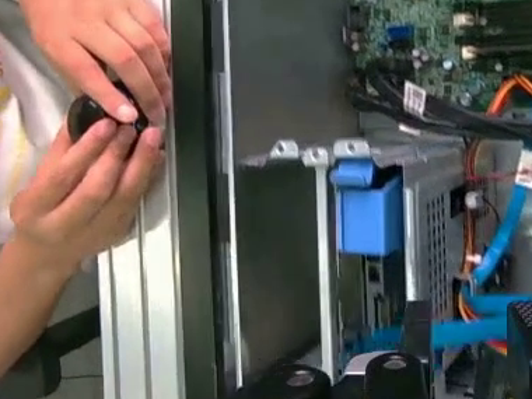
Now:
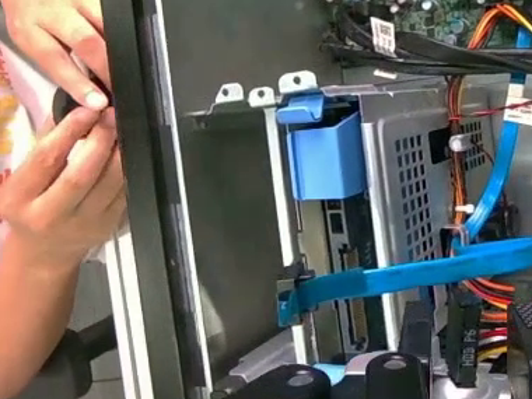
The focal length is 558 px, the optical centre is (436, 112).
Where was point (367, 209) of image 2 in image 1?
[402, 264]
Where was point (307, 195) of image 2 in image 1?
[350, 248]
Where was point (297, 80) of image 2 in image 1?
[351, 147]
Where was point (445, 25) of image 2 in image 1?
[462, 84]
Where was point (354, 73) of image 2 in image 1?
[373, 118]
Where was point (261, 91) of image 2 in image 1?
[315, 152]
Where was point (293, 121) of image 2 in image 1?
[345, 183]
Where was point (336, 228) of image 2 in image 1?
[373, 279]
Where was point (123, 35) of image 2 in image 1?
[192, 88]
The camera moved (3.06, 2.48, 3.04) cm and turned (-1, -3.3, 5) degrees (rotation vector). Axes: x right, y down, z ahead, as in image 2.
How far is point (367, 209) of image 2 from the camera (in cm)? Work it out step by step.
In image 1: (402, 264)
Lens distortion: small
Without the rotation = (402, 264) rotated by (1, 3.3, -5) degrees = (447, 254)
Shift in x = 447 - 367 = 80 px
Pixels from centre = 447 - 436 = 11 px
Depth = (focal length * move right - pixels from centre * move ahead) / shift = (558 * 3.06 - 11 * 3.04) / 80 = (1707.48 - 33.44) / 80 = 1674.04 / 80 = 20.9 cm
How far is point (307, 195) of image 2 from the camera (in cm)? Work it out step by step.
In image 1: (350, 248)
Lens distortion: small
Without the rotation = (350, 248) rotated by (1, 3.3, -5) degrees = (394, 242)
Shift in x = 394 - 307 = 87 px
Pixels from centre = 394 - 436 = -42 px
Depth = (focal length * move right - pixels from centre * move ahead) / shift = (558 * 3.06 - (-42) * 3.04) / 87 = (1707.48 - (-127.68)) / 87 = 1835.16 / 87 = 21.1 cm
